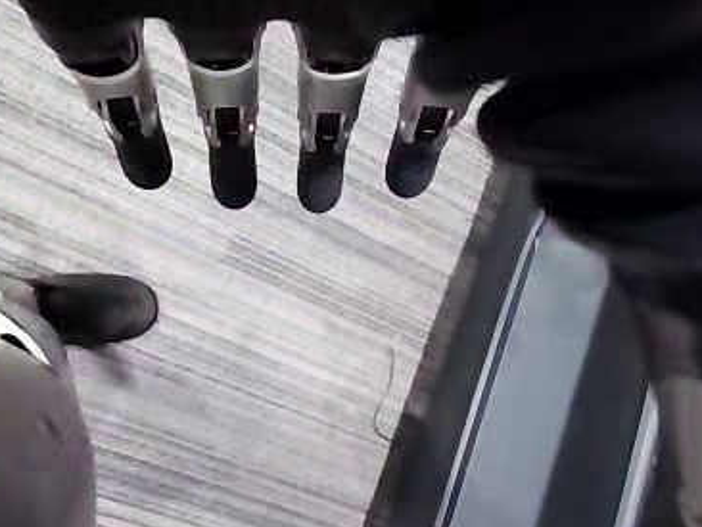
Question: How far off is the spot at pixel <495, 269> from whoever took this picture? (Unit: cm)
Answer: Close to 59.1 centimetres.

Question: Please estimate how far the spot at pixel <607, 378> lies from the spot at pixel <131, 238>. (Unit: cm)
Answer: Somewhere around 45.7 centimetres.

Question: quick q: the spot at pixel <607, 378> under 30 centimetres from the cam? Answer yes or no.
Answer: no

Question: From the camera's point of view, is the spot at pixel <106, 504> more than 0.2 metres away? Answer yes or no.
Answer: yes

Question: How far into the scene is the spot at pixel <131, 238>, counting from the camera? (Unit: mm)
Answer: About 542 millimetres.

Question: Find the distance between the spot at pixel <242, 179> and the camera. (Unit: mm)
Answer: Looks like 169 millimetres.

